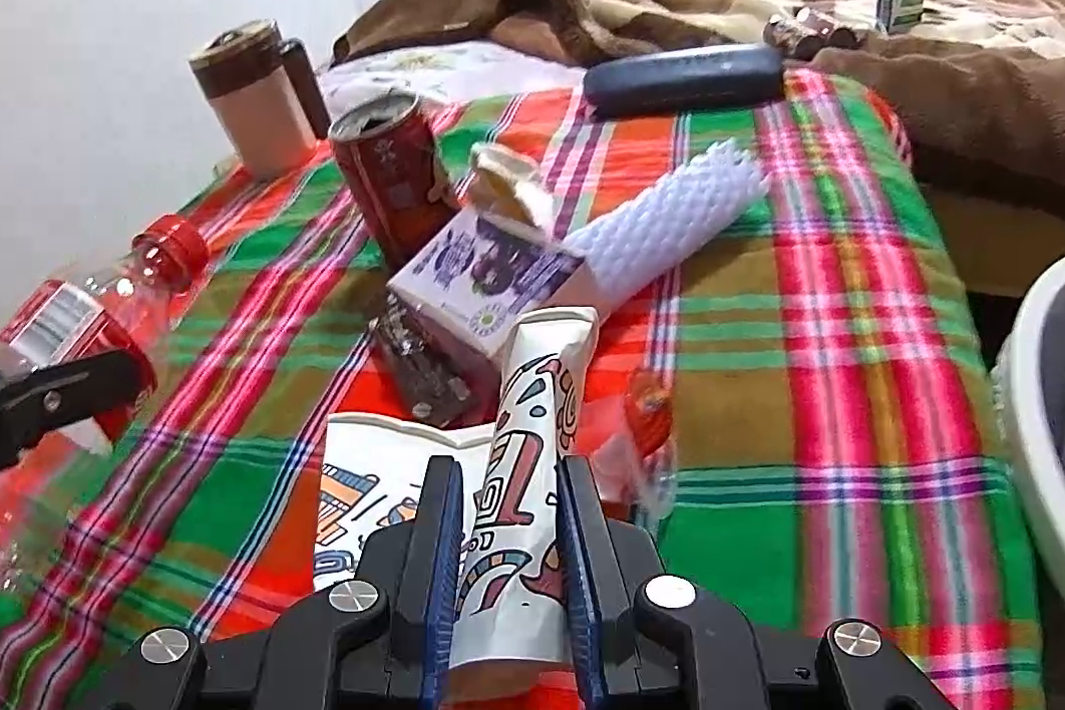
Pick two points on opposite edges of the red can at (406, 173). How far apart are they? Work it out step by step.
Actual size ≈ 4.5 cm
Opposite edges: (355, 199), (437, 158)
Apparent size = √((437 − 355)² + (199 − 158)²) = 92 px
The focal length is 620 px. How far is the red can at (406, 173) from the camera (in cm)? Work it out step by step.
Depth = focal length × actual size ÷ apparent size = 620 × 4.5 ÷ 92 = 30.3 cm
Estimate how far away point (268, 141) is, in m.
0.502
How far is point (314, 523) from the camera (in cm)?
20.8
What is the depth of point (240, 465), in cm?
24.2
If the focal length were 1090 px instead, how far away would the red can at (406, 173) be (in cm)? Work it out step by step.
Depth = focal length × actual size ÷ apparent size = 1090 × 4.5 ÷ 92 = 53.3 cm
